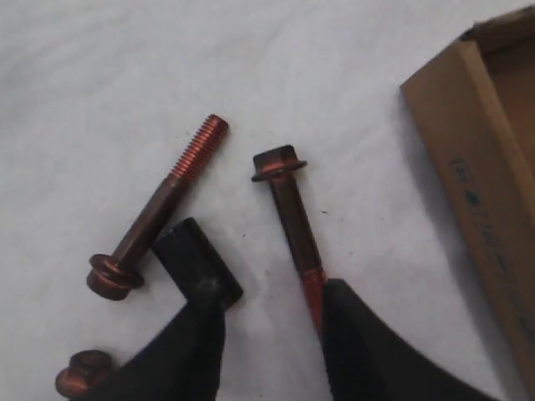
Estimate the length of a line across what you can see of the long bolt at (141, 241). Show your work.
Actual size ≈ 7.0 cm
Edges: (98, 294), (218, 149)
Size in the image = sqrt((218 - 98)^2 + (294 - 149)^2) = 188 px
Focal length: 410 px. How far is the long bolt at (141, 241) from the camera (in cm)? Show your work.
Distance from the camera = focal length * actual size / size in the image = 410 * 7.0 / 188 = 15.3 cm
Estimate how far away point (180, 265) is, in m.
0.148
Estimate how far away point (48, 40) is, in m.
0.168
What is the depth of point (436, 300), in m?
0.168
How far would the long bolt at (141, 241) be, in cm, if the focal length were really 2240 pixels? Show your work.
Distance from the camera = focal length * actual size / size in the image = 2240 * 7.0 / 188 = 83.4 cm
